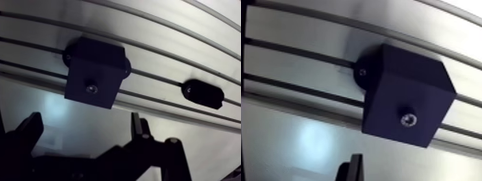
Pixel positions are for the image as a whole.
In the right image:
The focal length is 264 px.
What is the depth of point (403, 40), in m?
0.28
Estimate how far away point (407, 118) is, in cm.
25.7
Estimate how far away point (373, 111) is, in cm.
25.6
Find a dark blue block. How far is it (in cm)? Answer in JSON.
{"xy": [404, 93], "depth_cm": 24.3}
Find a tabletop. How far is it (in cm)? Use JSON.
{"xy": [319, 145], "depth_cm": 36.2}
